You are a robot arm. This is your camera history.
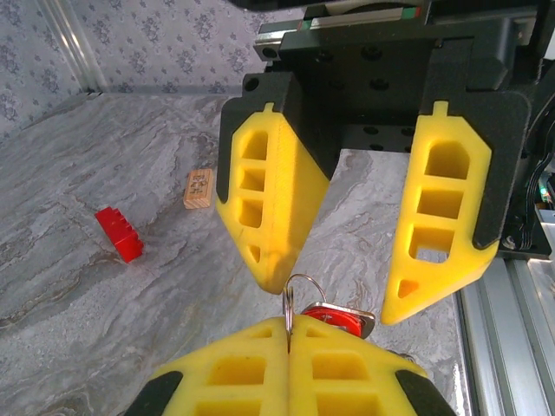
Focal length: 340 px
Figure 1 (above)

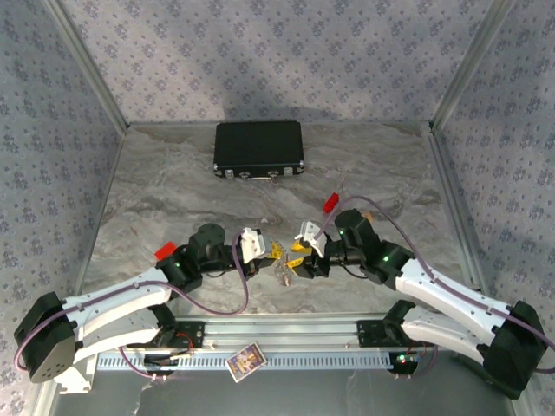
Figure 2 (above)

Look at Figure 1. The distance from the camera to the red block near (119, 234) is 0.350 m.
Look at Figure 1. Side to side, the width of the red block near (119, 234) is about 0.026 m.
